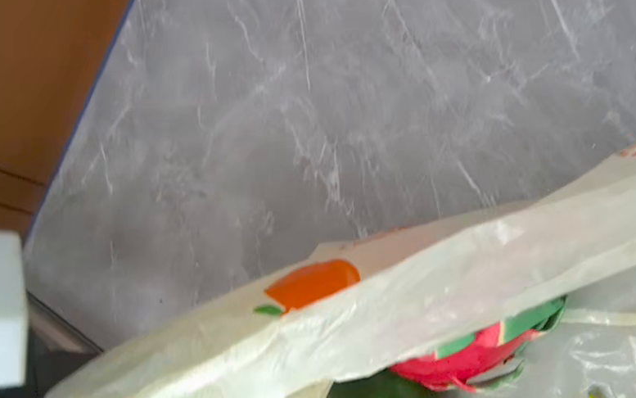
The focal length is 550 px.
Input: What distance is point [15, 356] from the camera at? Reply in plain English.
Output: Along the camera's viewing axis, point [15, 356] is 0.161m out.
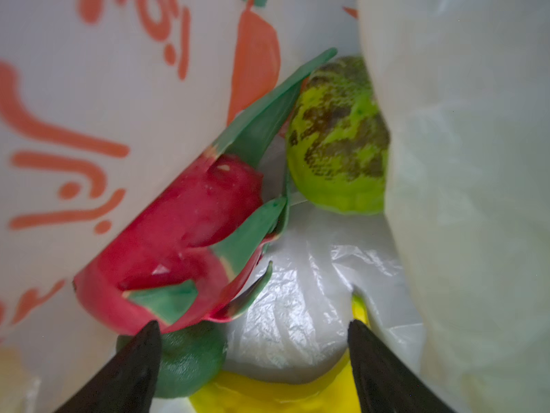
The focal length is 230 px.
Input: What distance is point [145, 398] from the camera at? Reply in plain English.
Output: Along the camera's viewing axis, point [145, 398] is 0.080m out.
